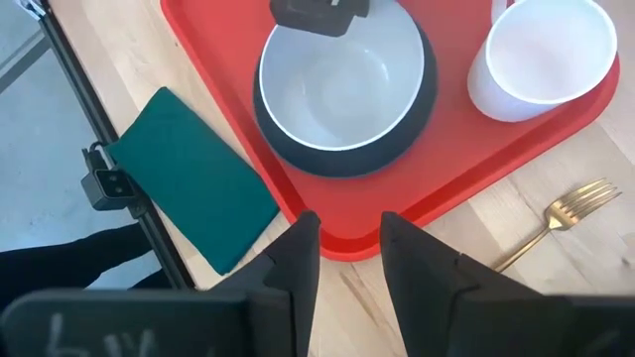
(1) After exchanging the two side halves of this picture, would the left half contain the part of the dark round plate at <422, 99>?
Solution: Yes
(2) Annotating this image, I draw a line starting at the gold metal fork at <556, 223> and ending at the gripper. Does it head right or left?
Solution: Left
